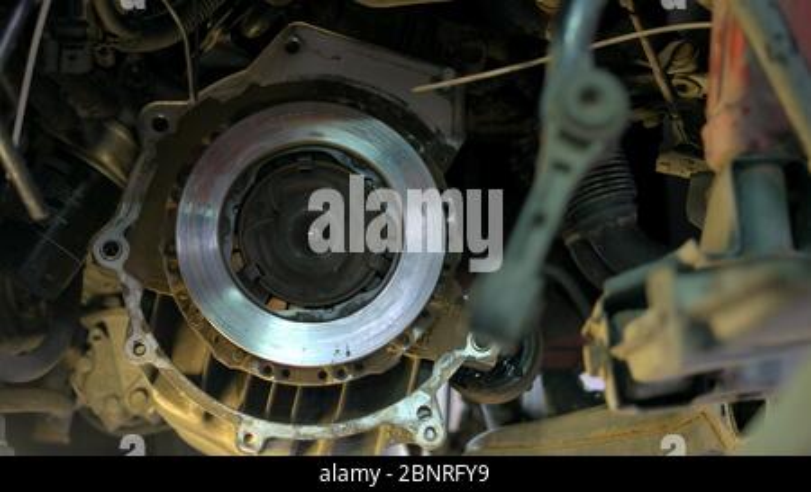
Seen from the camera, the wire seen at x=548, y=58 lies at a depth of 1.42 meters.
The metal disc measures 0.23 meters across.
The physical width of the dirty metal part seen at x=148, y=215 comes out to 0.36 meters.
